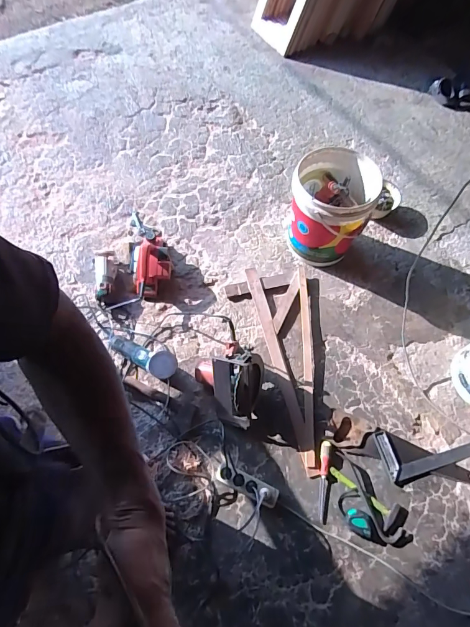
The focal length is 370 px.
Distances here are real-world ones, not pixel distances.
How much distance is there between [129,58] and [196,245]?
1.328 m

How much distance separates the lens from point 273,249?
1.603 meters

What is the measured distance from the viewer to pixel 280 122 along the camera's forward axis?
1945 millimetres

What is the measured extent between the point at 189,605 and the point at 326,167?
150.9 centimetres

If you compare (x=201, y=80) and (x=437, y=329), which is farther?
(x=201, y=80)

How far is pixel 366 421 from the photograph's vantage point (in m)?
1.287

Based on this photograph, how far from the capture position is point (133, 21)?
215.9 cm

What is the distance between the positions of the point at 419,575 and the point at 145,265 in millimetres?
1355

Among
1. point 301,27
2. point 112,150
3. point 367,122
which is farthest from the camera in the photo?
point 301,27

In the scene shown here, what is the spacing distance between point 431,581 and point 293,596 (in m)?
0.408

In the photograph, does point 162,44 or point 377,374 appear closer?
point 377,374

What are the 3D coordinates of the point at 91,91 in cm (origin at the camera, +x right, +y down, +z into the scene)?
(-75.2, -116.1, 193.6)

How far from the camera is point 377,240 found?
1662 millimetres

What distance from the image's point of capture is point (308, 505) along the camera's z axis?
3.840ft

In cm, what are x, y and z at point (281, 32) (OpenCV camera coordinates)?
(29.4, -176.0, 232.4)

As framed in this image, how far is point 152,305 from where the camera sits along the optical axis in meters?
1.466

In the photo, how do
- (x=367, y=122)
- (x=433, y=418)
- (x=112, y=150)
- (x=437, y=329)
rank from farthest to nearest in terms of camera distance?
(x=367, y=122)
(x=112, y=150)
(x=437, y=329)
(x=433, y=418)

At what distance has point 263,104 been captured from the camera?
1978 millimetres

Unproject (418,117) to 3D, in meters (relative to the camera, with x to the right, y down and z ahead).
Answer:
(0.993, -1.061, 2.011)

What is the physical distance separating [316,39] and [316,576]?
2.636 metres

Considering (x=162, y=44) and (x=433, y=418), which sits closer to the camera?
(x=433, y=418)

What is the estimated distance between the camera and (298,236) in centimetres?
143.6

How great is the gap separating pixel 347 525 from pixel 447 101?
2.195m
